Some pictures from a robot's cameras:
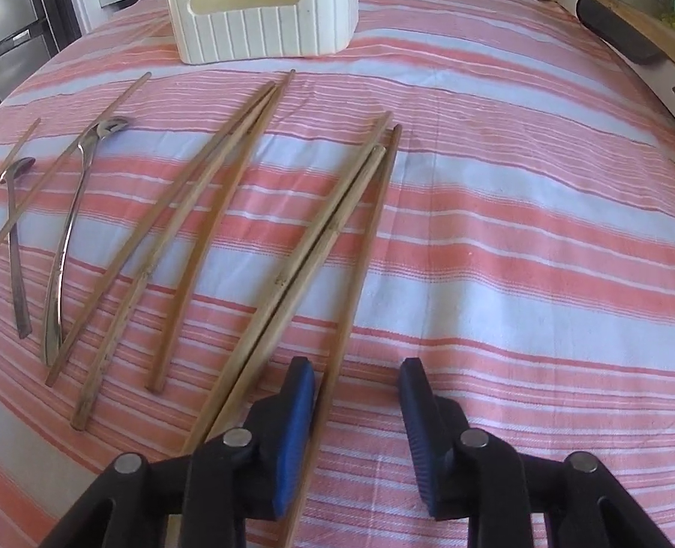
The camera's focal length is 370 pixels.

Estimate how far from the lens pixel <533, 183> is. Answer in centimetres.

17.7 cm

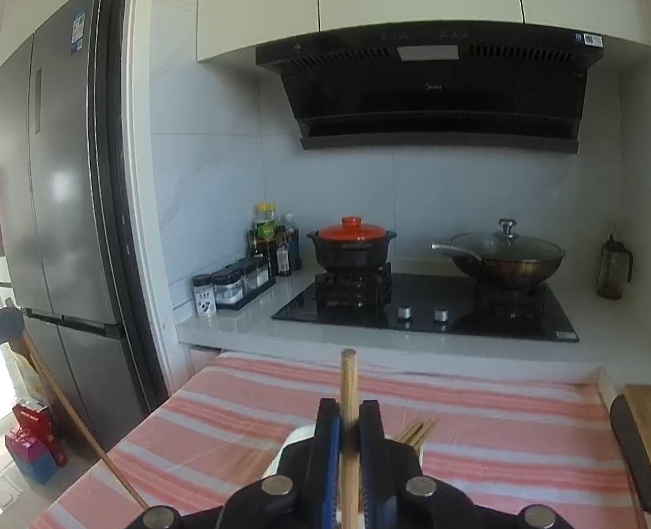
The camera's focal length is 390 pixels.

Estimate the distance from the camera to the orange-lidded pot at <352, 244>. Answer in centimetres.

100.5 cm

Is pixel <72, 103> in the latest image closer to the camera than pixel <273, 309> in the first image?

no

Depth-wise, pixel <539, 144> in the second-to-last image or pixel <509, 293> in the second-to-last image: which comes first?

pixel <509, 293> in the second-to-last image

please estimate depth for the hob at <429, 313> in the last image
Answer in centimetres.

93.4 cm

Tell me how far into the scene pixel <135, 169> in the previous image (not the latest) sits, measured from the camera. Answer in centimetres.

19.4 cm

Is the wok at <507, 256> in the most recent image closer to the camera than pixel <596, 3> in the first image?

no

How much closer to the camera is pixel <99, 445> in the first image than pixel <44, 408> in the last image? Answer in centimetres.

135.3 cm

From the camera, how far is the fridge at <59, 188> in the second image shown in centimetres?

95.8 cm

